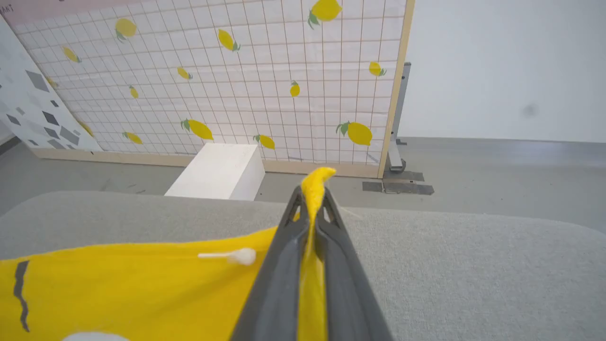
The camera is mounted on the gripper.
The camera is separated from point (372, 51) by 24 inches.
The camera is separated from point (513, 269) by 10 inches.
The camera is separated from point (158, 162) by 42 inches.
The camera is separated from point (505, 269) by 10 inches.
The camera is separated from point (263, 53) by 26 inches.
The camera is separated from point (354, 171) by 34 inches.
